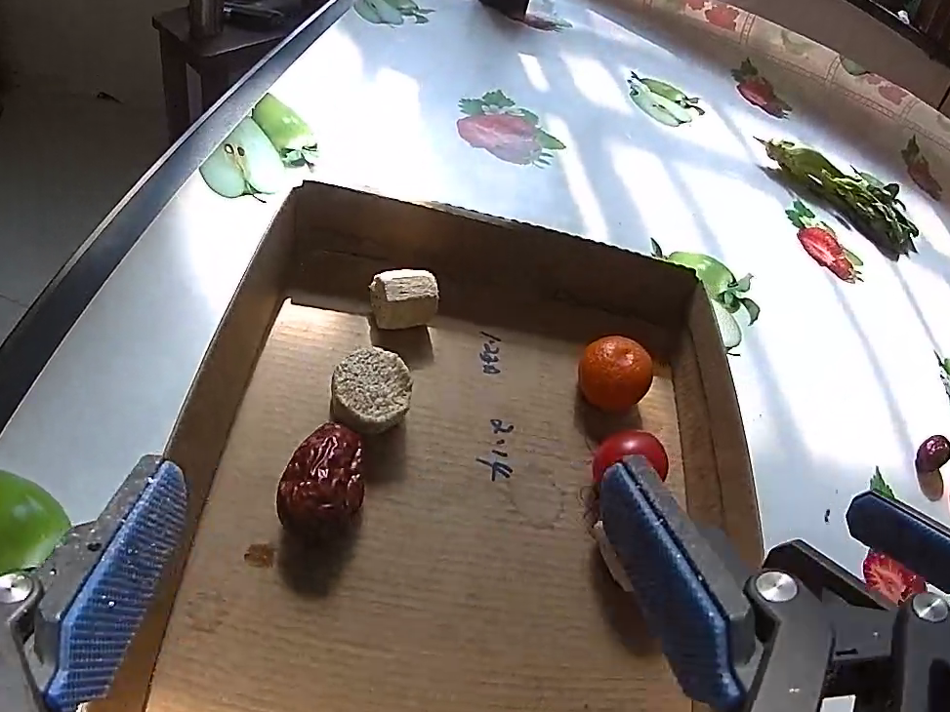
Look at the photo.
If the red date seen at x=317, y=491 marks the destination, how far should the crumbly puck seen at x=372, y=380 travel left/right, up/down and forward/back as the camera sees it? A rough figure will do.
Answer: Left 2 centimeters / down 3 centimeters / back 3 centimeters
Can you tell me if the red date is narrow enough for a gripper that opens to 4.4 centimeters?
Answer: Yes
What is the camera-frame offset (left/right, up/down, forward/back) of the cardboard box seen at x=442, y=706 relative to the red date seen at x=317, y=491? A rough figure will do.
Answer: Right 4 centimeters / down 7 centimeters / back 3 centimeters
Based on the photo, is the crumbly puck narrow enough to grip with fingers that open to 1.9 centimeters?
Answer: No
